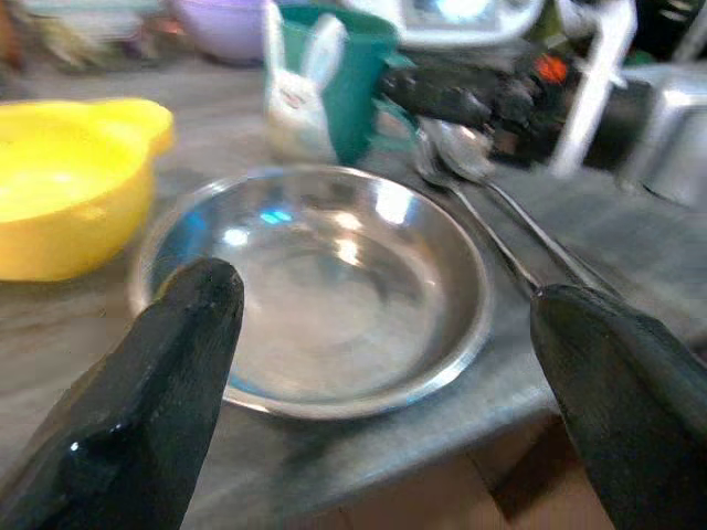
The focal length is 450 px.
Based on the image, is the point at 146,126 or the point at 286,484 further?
the point at 146,126

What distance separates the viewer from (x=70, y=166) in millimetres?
237

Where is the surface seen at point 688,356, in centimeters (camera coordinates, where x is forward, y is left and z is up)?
(6.8, -5.0, -1.4)

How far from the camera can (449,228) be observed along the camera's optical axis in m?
0.24

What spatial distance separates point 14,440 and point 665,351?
20.3 cm

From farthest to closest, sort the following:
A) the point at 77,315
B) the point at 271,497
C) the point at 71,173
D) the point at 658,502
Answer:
the point at 71,173 > the point at 77,315 > the point at 271,497 > the point at 658,502

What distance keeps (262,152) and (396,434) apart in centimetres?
21.8

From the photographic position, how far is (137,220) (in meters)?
0.20

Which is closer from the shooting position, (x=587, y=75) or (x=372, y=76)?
(x=587, y=75)

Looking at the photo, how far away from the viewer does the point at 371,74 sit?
24.6 centimetres

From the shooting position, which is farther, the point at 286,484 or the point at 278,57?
the point at 278,57

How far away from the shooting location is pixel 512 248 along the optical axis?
0.26 meters

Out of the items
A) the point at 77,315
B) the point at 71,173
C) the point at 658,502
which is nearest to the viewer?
the point at 658,502

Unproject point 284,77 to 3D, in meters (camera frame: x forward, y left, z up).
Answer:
(0.252, 0.042, 0.105)

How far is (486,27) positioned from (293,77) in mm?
352

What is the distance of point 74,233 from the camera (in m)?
0.18

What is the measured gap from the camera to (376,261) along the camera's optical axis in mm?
239

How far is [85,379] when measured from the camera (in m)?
0.06

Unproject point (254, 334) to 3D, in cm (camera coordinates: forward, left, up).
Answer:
(19.9, 4.6, -3.1)

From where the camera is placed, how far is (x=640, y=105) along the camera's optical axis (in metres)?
0.21

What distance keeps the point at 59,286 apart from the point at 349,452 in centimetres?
15.6

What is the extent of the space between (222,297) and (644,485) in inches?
2.98

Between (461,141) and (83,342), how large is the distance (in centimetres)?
27.0
